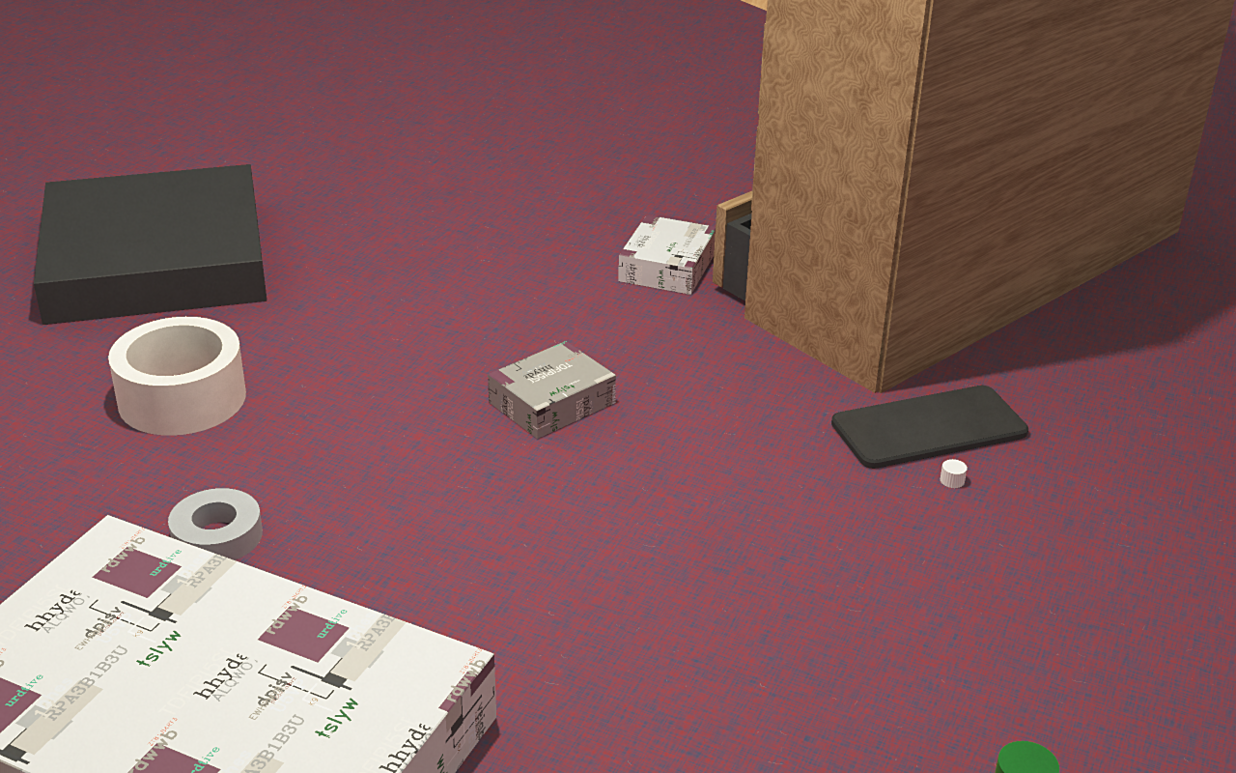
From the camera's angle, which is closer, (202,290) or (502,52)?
(202,290)

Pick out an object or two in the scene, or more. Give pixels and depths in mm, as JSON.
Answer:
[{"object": "box", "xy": [148, 244], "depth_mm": 1435}]

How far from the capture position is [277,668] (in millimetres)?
973

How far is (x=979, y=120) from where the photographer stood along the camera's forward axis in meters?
1.25

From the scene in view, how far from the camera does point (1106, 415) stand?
51.75 inches

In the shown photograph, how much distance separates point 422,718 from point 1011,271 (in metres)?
0.71

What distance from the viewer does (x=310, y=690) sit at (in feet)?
3.14

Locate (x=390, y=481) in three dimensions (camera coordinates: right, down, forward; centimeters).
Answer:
(-17.5, 7.3, 122.3)

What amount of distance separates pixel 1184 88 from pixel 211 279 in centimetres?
90.1

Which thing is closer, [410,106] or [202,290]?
[202,290]

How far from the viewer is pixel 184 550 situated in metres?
1.06

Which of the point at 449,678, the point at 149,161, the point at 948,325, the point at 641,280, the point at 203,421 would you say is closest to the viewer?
the point at 449,678

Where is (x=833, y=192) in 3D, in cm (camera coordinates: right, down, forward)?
(17.5, -15.7, 128.6)

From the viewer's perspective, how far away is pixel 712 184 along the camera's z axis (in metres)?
1.65

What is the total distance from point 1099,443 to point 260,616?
0.68 m

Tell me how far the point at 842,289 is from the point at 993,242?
0.466ft

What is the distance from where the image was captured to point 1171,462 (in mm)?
1261

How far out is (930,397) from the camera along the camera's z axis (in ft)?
4.32
